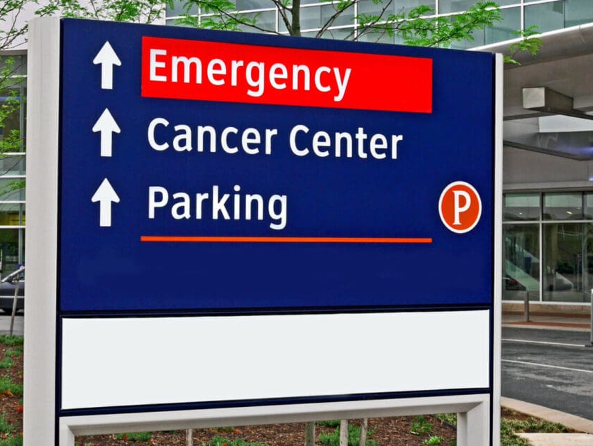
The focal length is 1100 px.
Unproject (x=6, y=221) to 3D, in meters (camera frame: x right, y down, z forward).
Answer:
(-10.59, -0.04, 39.85)

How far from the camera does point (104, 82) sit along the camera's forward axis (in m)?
3.32

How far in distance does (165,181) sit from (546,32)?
18.8 m

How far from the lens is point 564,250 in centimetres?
3384

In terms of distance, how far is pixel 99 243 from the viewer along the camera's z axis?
3.32 metres

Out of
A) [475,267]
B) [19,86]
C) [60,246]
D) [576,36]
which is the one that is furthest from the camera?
[19,86]

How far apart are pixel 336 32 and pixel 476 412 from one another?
19.1 metres

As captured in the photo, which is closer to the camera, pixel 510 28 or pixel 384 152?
pixel 384 152

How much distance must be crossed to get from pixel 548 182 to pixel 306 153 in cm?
3069

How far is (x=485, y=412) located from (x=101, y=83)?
1817mm

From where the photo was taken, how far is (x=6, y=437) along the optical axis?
9.30 metres

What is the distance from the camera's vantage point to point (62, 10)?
49.4 feet

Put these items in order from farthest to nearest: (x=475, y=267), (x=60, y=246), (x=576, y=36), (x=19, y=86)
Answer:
(x=19, y=86)
(x=576, y=36)
(x=475, y=267)
(x=60, y=246)

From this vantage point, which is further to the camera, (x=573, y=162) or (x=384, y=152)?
(x=573, y=162)

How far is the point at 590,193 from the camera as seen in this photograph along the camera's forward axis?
109 ft

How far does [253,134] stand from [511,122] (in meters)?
27.8

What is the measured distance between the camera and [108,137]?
10.9 feet

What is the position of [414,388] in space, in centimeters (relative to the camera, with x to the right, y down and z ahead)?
(41, 57, 382)

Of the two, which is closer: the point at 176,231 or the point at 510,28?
the point at 176,231

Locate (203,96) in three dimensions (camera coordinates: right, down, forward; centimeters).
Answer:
(-29, -40, 348)

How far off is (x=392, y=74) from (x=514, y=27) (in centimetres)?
1946

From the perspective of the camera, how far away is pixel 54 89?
3.25 m

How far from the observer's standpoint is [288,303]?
3.60 meters
